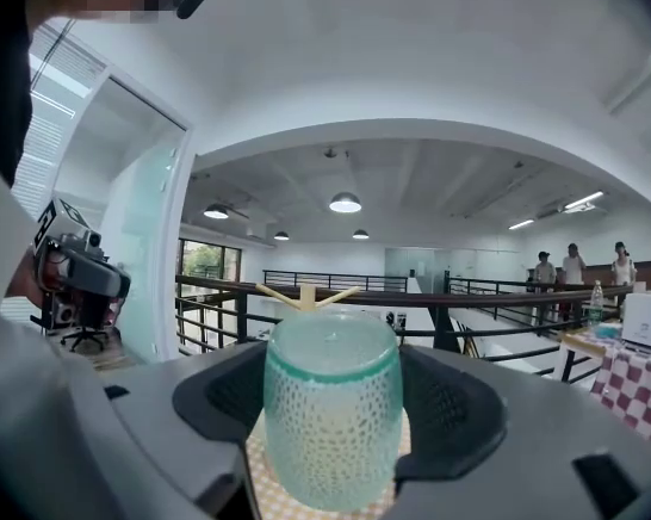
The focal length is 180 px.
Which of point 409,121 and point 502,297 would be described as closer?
point 502,297

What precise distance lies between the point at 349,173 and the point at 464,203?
3946 mm

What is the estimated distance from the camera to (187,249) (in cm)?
482.3

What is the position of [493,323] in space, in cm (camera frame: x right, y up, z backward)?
(379.5, -147.9, -303.5)

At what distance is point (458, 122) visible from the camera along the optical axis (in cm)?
86.8

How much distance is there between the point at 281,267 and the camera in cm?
758.4

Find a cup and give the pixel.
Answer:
(332, 416)

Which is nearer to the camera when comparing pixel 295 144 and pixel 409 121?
pixel 409 121

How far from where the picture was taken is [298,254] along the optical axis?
24.448 feet

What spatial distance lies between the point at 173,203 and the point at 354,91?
177.0 centimetres

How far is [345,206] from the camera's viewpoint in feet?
9.426

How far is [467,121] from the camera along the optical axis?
0.847m

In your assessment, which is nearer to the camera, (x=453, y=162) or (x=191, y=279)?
(x=191, y=279)

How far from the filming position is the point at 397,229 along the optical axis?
627.3 centimetres

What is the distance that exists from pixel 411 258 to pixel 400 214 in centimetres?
175.8

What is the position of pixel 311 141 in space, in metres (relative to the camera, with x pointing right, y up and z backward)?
(-0.122, 0.966, -1.316)

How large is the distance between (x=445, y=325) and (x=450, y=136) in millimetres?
1347

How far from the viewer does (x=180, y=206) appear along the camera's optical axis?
1348 mm
